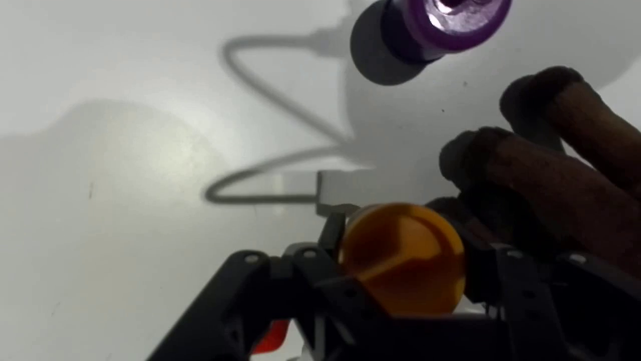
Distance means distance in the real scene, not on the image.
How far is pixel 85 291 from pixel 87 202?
2.39 inches

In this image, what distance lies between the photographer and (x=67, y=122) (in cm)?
21.2

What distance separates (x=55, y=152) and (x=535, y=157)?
26.8cm

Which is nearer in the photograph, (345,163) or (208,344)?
(208,344)

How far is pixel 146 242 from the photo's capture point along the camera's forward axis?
0.23m

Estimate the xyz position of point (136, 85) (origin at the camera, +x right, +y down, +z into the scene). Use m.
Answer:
(-0.106, -0.056, 0.210)

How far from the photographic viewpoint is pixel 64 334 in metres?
0.24

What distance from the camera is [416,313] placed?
0.14 m

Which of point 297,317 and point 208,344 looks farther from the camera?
point 297,317

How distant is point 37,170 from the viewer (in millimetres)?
217

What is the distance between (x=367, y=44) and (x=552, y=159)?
0.12 meters

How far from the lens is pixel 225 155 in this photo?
0.22 m

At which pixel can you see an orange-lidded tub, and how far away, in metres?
(400, 286), 0.138 metres

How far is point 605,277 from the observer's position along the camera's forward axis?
10.9 cm

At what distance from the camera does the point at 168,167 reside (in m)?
0.22

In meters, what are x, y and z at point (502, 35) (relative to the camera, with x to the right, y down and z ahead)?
(0.106, -0.087, 0.217)

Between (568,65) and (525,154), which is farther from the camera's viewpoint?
(568,65)

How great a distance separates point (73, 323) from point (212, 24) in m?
0.21
